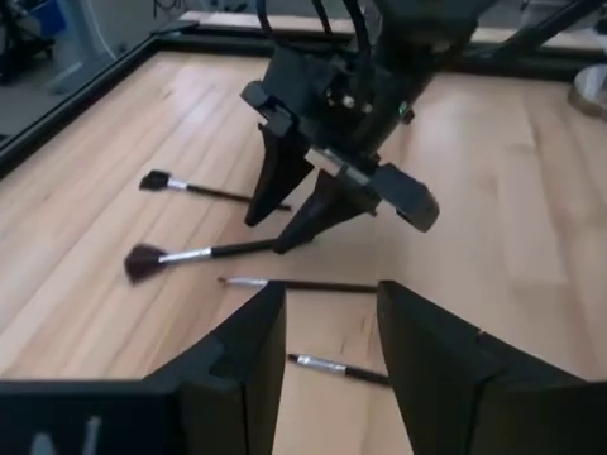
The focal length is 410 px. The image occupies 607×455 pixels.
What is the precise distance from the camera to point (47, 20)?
2.77 metres

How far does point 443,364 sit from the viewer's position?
69mm

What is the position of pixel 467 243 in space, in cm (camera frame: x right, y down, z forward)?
(13.5, 1.3, 33.8)

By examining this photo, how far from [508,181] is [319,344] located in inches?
10.04

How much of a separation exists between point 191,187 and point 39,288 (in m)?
0.15

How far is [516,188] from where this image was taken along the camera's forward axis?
38.6cm

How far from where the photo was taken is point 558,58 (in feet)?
1.79

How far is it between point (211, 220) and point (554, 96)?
45.2 cm

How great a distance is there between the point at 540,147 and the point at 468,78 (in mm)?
168

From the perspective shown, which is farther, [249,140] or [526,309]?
[249,140]

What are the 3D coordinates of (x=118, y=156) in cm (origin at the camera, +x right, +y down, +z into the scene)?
(-20.0, -7.7, 43.9)

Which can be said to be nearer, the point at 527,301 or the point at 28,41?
the point at 527,301

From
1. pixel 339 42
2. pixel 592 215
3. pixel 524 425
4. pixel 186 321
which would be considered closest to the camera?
pixel 524 425

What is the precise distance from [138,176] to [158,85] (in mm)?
207

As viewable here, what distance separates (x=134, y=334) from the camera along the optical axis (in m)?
0.28

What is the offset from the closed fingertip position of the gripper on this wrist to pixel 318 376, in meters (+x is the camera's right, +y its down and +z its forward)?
(0.001, 0.074, 0.149)

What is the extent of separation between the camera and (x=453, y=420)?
0.219ft

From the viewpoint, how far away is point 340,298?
30.0 centimetres

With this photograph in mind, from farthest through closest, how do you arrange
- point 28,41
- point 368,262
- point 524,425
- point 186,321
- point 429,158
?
1. point 28,41
2. point 429,158
3. point 368,262
4. point 186,321
5. point 524,425

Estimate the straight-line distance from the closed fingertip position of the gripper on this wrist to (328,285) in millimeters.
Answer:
200

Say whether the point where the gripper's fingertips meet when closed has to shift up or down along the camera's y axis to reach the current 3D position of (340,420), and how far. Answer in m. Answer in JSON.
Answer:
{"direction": "down", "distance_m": 0.093}

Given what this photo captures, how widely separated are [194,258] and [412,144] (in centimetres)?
26.0

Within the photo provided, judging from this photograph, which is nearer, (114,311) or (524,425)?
(524,425)

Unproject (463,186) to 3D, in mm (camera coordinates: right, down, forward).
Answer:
(152, -39, 391)

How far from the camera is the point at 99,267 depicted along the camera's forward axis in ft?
1.07

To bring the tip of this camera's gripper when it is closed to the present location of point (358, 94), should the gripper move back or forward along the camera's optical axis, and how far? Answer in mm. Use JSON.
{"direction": "forward", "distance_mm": 156}

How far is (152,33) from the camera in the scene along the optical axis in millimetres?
650
